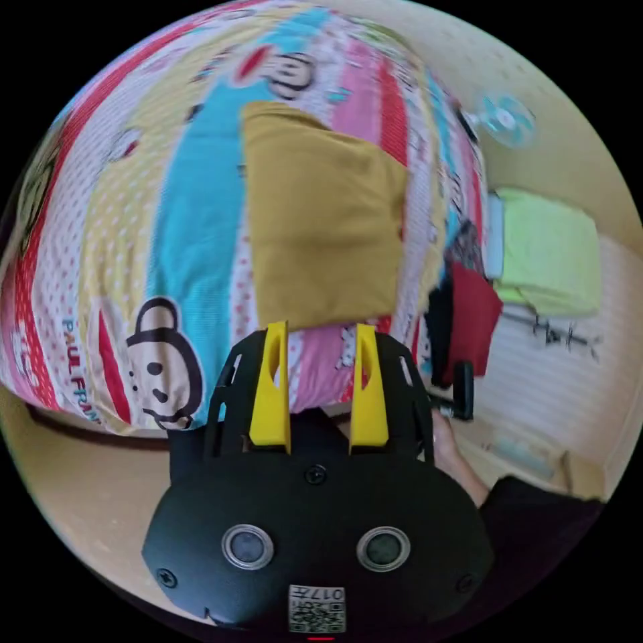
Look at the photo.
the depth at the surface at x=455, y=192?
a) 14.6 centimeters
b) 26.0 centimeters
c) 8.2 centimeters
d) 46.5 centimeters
d) 46.5 centimeters
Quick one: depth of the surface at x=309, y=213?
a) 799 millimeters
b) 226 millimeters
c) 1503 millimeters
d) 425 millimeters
b) 226 millimeters
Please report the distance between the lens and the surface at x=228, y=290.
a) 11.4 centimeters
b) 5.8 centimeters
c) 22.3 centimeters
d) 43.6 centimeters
c) 22.3 centimeters
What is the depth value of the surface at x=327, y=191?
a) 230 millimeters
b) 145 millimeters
a) 230 millimeters
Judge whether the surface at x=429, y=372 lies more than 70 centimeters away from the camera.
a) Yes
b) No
b) No
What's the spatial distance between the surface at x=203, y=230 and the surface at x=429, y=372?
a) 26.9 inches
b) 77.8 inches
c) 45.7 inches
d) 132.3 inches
a) 26.9 inches
